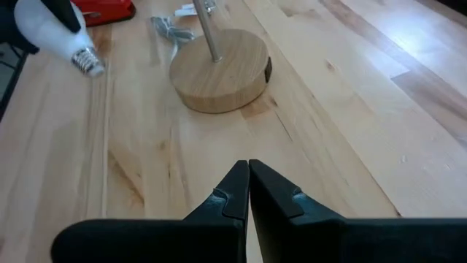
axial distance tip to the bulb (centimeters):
14.6
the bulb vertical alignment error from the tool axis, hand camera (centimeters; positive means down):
-6.6
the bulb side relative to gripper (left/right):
left
